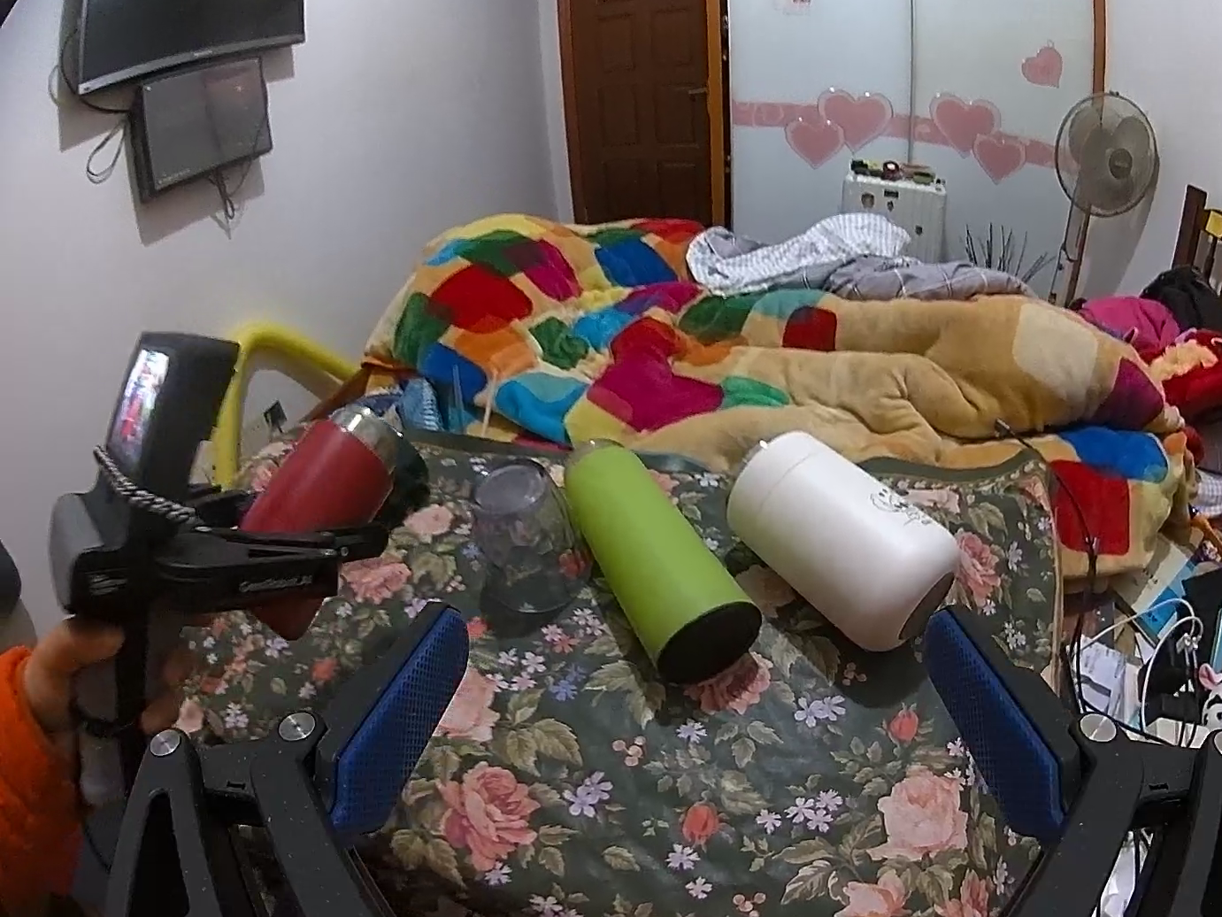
> Someone behind the camera has a finger on the red cup at pixel x=324, y=479. Should I tell them to slide it left or right to reach the green bottle at pixel x=660, y=554?
right
> If the photo were cut vertically halfway between the fan at pixel x=1106, y=156 and the white cup at pixel x=840, y=535, would the white cup at pixel x=840, y=535 be on the right or left piece?
left
> If rows were numbered upward starting from the bottom edge, which of the green bottle at pixel x=660, y=554 or the fan at pixel x=1106, y=156 would be in a lower-numbered row?
the green bottle
> Where would you grab the white cup at pixel x=840, y=535, its right or left side, to pull it out toward the nearest side edge of the image?
right
> If image x increased to the left instead, would the x of the fan at pixel x=1106, y=156 minus the x of the red cup at pixel x=324, y=479 be positive or negative?
negative
